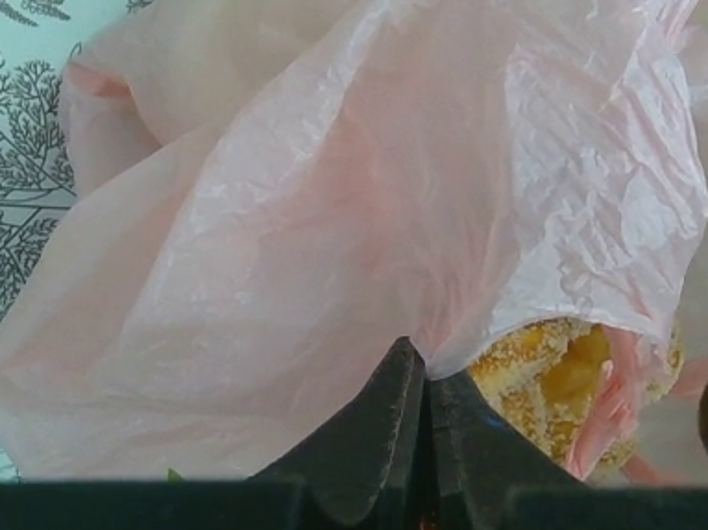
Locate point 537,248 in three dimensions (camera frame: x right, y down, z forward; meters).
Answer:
(0.033, -0.003, 0.126)

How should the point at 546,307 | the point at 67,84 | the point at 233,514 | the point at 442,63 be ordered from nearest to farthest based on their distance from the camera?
the point at 233,514, the point at 546,307, the point at 442,63, the point at 67,84

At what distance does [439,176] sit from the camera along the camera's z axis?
0.14m

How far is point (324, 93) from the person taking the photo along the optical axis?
0.15 meters

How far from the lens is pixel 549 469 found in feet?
0.26

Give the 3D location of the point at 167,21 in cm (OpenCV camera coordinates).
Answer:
(-5.7, -7.5, 23.0)

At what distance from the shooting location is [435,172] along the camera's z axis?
0.14m

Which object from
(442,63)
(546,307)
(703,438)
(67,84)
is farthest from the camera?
(67,84)

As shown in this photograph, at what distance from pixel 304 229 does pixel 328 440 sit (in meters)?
0.07

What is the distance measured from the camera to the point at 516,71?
134 mm

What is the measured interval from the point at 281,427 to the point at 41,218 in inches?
5.89

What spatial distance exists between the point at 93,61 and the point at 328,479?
0.20 metres

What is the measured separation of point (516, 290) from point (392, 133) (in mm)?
46

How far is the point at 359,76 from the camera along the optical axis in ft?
0.51

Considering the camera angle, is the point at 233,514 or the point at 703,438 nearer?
the point at 233,514

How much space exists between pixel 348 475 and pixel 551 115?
0.08 m

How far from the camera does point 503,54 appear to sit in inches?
5.38

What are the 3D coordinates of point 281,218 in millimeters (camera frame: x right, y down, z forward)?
(-15, -10, 153)

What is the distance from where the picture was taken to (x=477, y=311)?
0.12m

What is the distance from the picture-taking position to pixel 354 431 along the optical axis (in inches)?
3.76

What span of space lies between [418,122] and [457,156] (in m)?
0.01

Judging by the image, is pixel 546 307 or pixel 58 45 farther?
pixel 58 45

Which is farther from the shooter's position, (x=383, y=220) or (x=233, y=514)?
(x=383, y=220)
